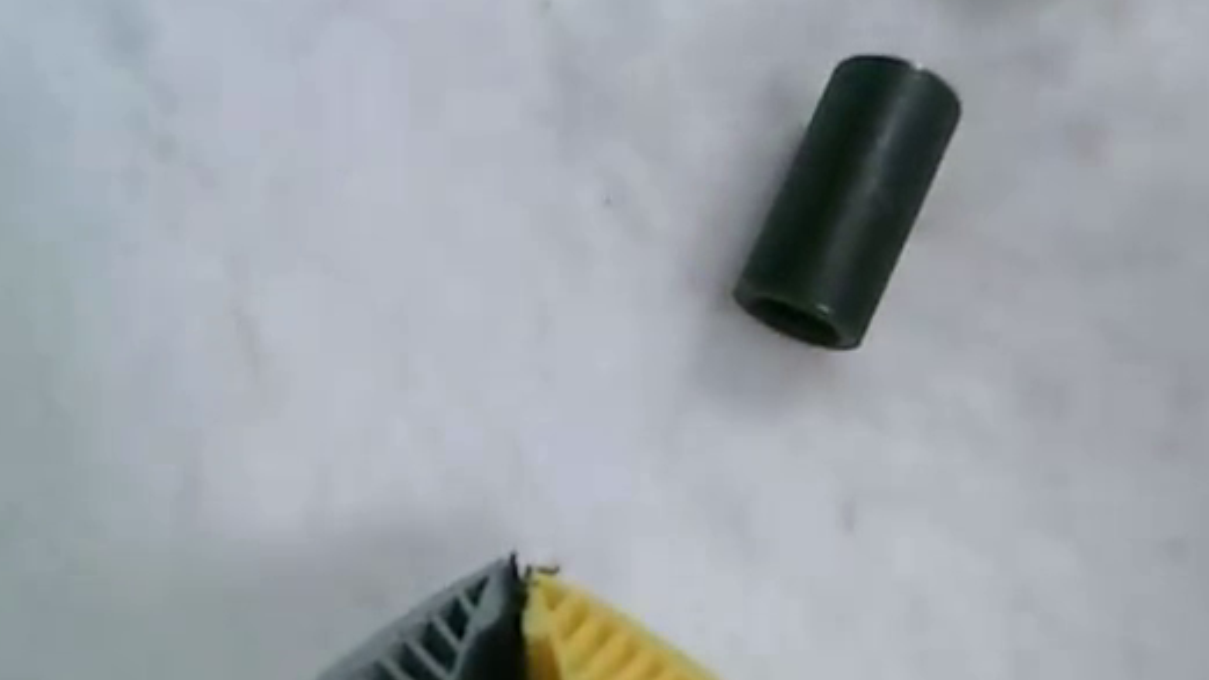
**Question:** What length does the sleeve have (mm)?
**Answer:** Somewhere around 37 mm.

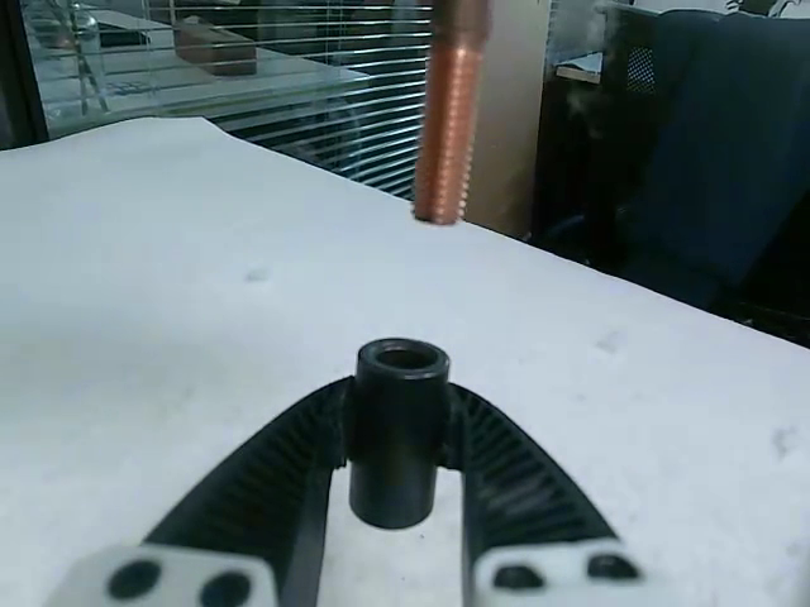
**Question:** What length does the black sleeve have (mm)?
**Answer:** Somewhere around 41 mm.

